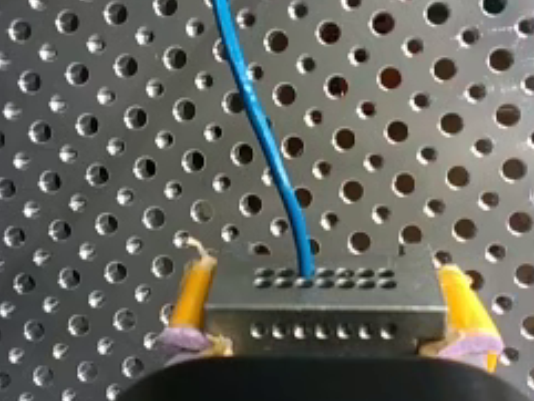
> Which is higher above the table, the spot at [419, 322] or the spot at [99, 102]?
spot at [419, 322]
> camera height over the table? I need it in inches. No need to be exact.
10
